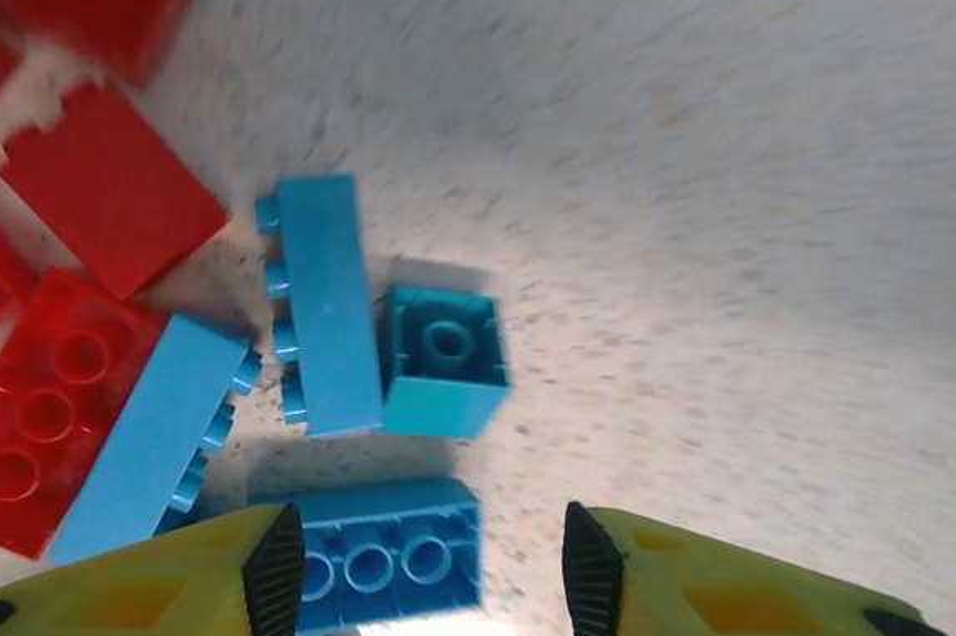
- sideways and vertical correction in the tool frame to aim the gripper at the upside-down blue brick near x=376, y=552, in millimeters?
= 16 left, then 69 down
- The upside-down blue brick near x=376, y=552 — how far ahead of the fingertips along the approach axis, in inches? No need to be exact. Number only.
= 2
